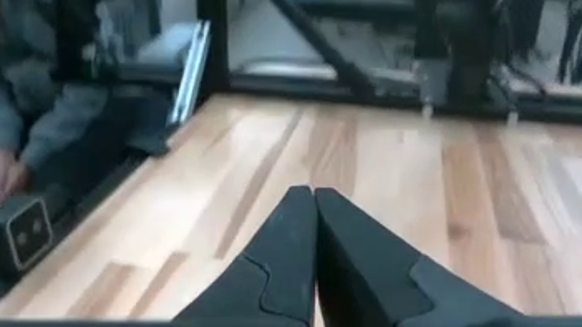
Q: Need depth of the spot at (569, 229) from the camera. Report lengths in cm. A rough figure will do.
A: I'd estimate 50 cm.
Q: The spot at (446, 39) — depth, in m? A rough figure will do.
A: 0.70 m, roughly.
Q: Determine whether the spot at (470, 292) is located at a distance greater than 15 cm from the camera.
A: no
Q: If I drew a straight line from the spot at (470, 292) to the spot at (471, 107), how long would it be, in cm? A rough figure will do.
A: 70 cm
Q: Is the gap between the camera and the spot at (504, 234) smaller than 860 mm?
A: yes
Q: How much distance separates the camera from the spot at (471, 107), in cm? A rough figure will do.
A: 72 cm from the camera.
